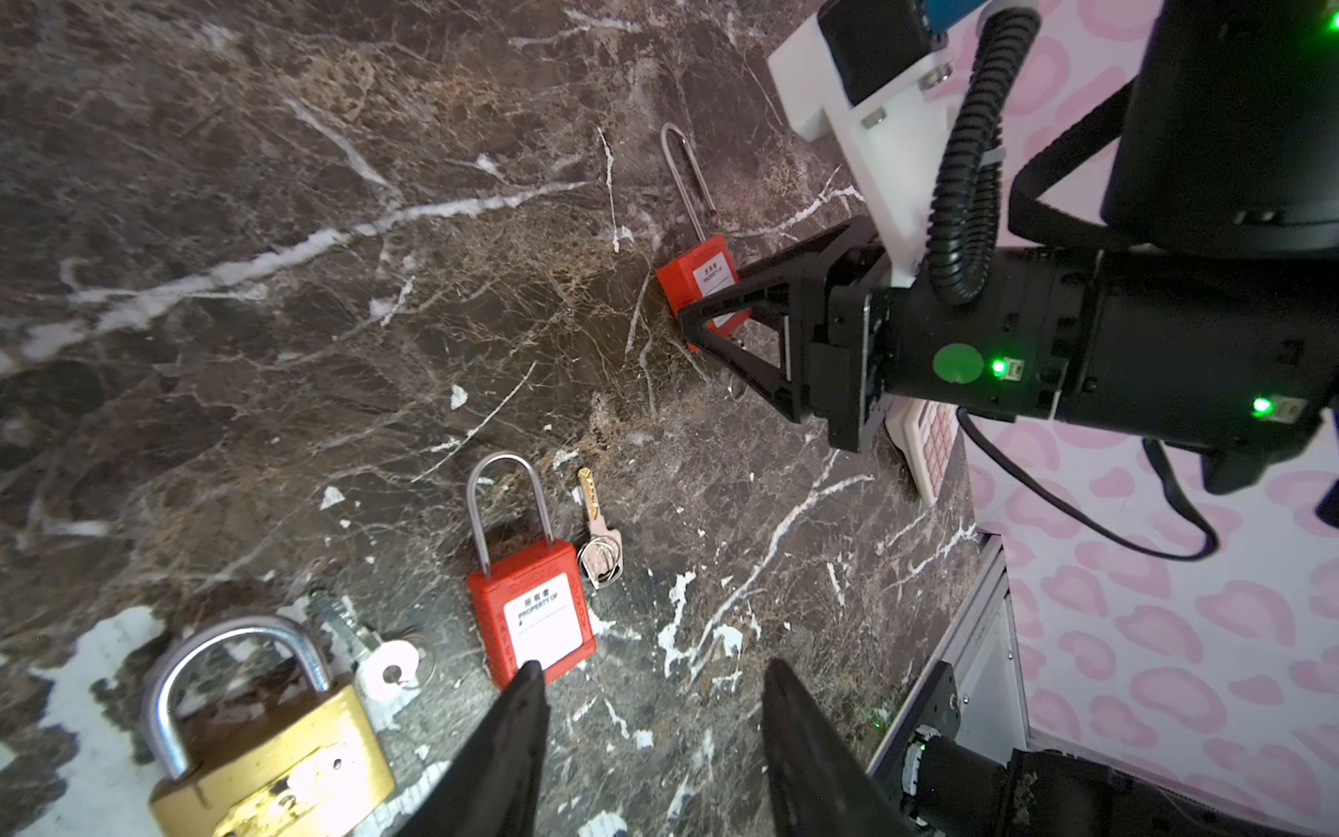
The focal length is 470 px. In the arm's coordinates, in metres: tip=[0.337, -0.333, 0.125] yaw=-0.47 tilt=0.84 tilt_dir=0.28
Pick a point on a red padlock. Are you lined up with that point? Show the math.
Red padlock: pixel (527, 594)
Where the gripper would land if lowered straight down: (471, 584)
Error right in the image ≈ 0.019 m
Error up in the image ≈ -0.006 m
Image right, in the arm's axes = (cos(yaw), sin(yaw)) = (cos(-0.47), sin(-0.47)) = (0.892, -0.453)
Image up, in the arm's axes = (-sin(yaw), cos(yaw)) = (0.453, 0.892)
Move = error right * image right + error up * image up = 0.019 * (0.892, -0.453) + (-0.006) * (0.453, 0.892) = (0.014, -0.014) m
Goal = tip + move = (0.337, -0.333) + (0.014, -0.014) = (0.351, -0.347) m
Length of the move = sqrt(0.014^2 + (-0.014)^2) = 0.01980 m
Lined up (within 0.02 m)? 0.01980 < 0.02, so yes
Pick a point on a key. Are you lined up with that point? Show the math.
Key: pixel (602, 553)
Where the gripper would land if lowered straight down: (471, 584)
Error right in the image ≈ 0.064 m
Error up in the image ≈ 0.001 m
Image right, in the arm's axes = (cos(yaw), sin(yaw)) = (cos(-0.47), sin(-0.47)) = (0.892, -0.453)
Image up, in the arm's axes = (-sin(yaw), cos(yaw)) = (0.453, 0.892)
Move = error right * image right + error up * image up = 0.064 * (0.892, -0.453) + 0.001 * (0.453, 0.892) = (0.058, -0.028) m
Goal = tip + move = (0.337, -0.333) + (0.058, -0.028) = (0.395, -0.361) m
Length of the move = sqrt(0.058^2 + (-0.028)^2) = 0.064 m
Lined up (within 0.02 m)? 0.064 >= 0.02, so no
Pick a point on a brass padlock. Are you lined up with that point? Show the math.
Brass padlock: pixel (300, 777)
Where the gripper would land if lowered straight down: (471, 584)
Error right in the image ≈ -0.048 m
Error up in the image ≈ -0.044 m
Image right, in the arm's axes = (cos(yaw), sin(yaw)) = (cos(-0.47), sin(-0.47)) = (0.892, -0.453)
Image up, in the arm's axes = (-sin(yaw), cos(yaw)) = (0.453, 0.892)
Move = error right * image right + error up * image up = -0.048 * (0.892, -0.453) + (-0.044) * (0.453, 0.892) = (-0.063, -0.018) m
Goal = tip + move = (0.337, -0.333) + (-0.063, -0.018) = (0.274, -0.351) m
Length of the move = sqrt((-0.063)^2 + (-0.018)^2) = 0.066 m
Lined up (within 0.02 m)? 0.066 >= 0.02, so no
